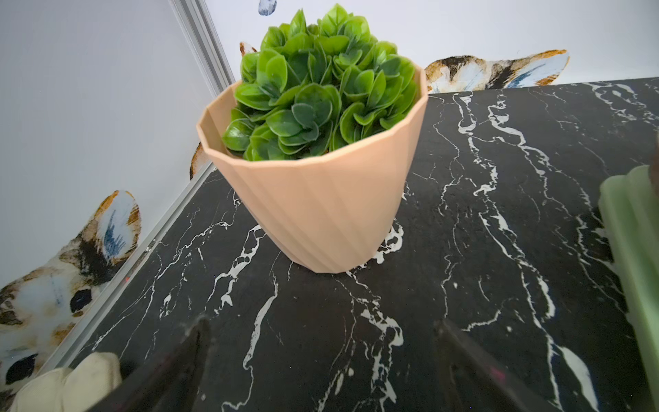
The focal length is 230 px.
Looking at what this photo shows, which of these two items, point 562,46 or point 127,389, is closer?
point 127,389

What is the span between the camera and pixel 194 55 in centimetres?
39.9

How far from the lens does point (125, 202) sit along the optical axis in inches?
11.90

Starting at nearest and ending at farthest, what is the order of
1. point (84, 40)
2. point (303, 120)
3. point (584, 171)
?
point (303, 120) < point (584, 171) < point (84, 40)

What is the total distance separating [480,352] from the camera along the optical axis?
74 mm

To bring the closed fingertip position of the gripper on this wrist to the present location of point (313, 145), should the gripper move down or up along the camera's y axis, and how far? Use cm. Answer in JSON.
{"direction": "up", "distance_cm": 8.0}

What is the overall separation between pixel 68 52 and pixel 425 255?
0.413m

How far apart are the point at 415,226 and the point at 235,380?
17.8 centimetres

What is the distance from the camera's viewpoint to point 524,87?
0.331 meters

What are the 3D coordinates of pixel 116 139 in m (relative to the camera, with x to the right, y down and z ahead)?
(-0.263, -0.073, 0.294)

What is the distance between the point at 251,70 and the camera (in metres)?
0.144

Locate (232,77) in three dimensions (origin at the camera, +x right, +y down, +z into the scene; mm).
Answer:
(-172, -220, 439)

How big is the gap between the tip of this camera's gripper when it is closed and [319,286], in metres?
0.093

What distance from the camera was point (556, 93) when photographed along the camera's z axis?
0.307m

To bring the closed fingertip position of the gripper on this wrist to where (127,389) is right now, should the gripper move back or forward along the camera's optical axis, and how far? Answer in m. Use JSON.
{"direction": "back", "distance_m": 0.034}

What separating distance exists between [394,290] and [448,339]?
0.302 feet

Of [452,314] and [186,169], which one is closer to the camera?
[452,314]

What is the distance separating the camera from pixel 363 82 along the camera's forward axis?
128 mm

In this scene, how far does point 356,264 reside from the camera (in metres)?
0.181

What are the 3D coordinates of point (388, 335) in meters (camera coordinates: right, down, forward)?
(0.044, 0.086, 0.157)

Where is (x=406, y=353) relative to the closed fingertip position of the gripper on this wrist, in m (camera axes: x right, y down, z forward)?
(0.054, 0.041, 0.053)

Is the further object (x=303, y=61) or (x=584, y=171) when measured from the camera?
(x=584, y=171)

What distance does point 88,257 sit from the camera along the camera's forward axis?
10.48 inches

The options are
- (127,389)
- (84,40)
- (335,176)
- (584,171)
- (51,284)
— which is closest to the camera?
(127,389)

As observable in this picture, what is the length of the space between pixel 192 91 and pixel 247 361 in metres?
0.411

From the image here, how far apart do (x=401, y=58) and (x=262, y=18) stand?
1.079 feet

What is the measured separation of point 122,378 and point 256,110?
201mm
